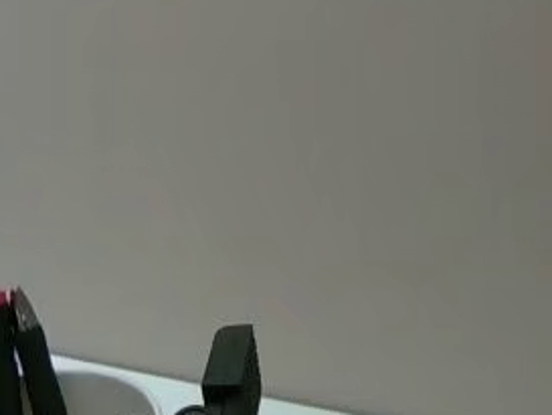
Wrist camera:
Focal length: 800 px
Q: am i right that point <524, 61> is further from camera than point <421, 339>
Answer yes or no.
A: no
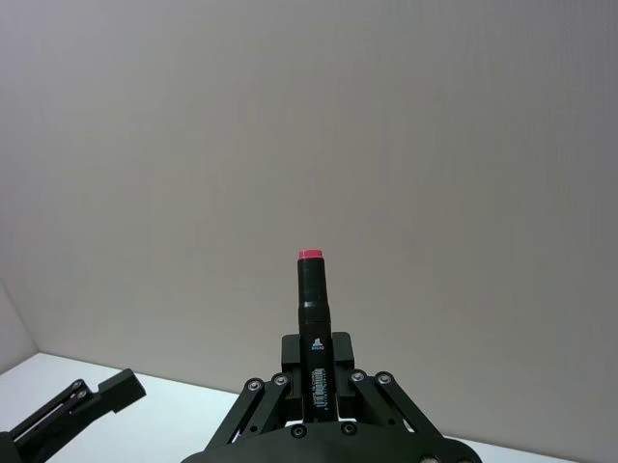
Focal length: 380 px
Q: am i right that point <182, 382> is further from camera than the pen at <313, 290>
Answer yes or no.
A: yes
